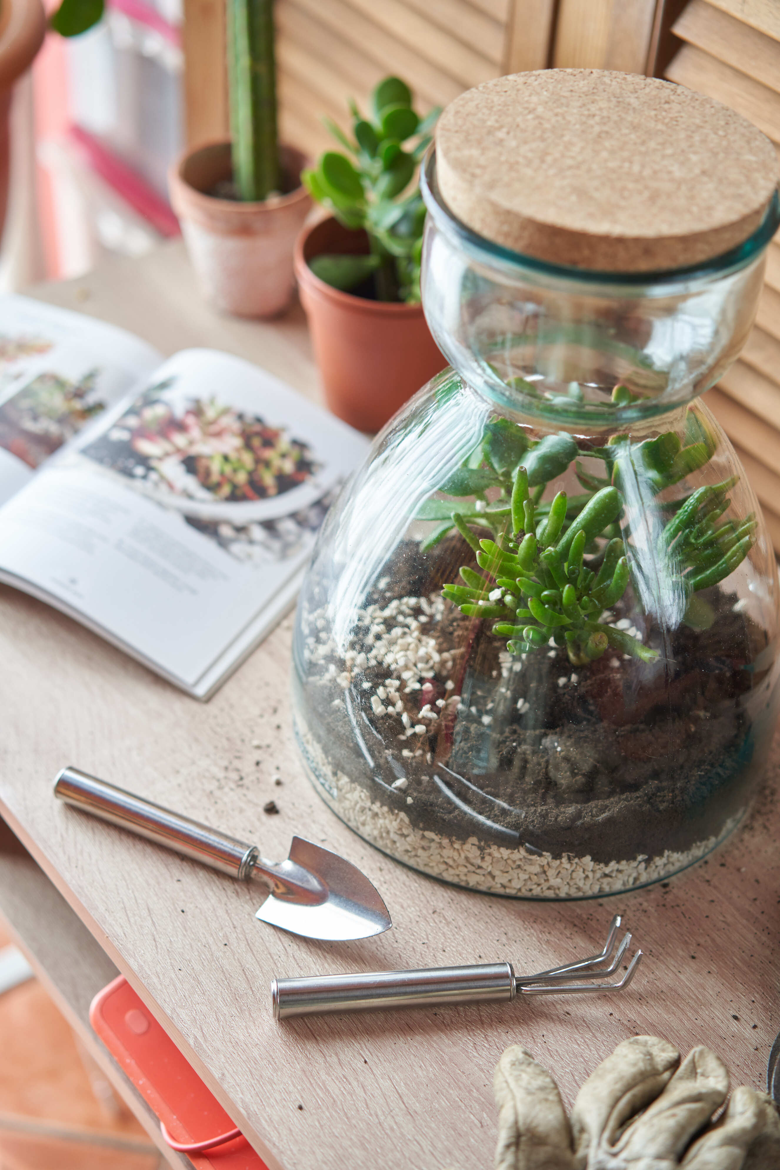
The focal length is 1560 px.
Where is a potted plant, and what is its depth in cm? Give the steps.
Location: (368, 263)
Endpoints: (361, 428), (386, 77)
Apparent size = √((386 − 361)² + (428 − 77)²) = 352 px
Real size ≈ 18.9 cm
Distance = focal length × real size / apparent size = 1560 × 18.9 / 352 = 83.8 cm
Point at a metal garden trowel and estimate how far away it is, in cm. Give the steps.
Location: (288, 882)
Endpoints: (56, 779), (391, 925)
Apparent size = √((391 − 56)² + (925 − 779)²) = 365 px
Real size ≈ 15.7 cm
Distance = focal length × real size / apparent size = 1560 × 15.7 / 365 = 67.1 cm
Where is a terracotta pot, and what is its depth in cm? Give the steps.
Location: (363, 336)
Endpoints: (311, 226), (395, 411)
Apparent size = √((395 − 311)² + (411 − 226)²) = 203 px
Real size ≈ 11.1 cm
Distance = focal length × real size / apparent size = 1560 × 11.1 / 203 = 85.3 cm
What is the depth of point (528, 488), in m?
0.62
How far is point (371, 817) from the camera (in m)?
0.68
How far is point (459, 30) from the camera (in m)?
0.85
